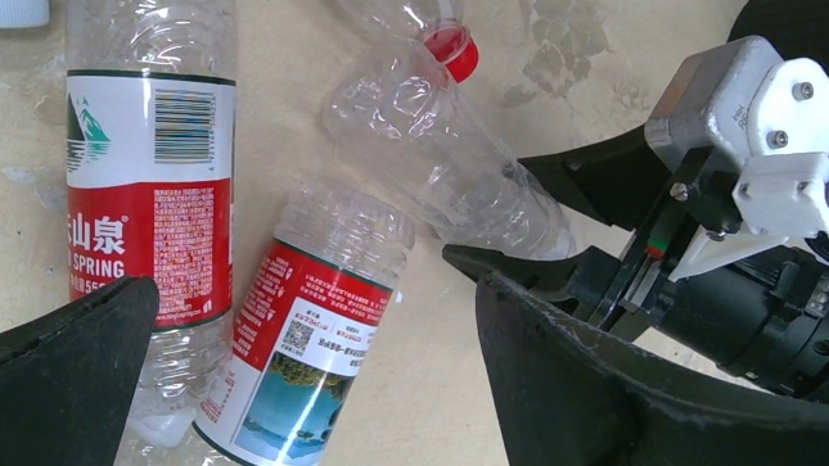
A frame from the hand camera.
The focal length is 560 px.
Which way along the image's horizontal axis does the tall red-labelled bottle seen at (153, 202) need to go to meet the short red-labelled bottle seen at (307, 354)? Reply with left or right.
right
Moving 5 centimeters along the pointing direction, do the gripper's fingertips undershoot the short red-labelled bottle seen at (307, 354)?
Nope
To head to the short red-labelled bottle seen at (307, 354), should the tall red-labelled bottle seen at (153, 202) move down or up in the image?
down
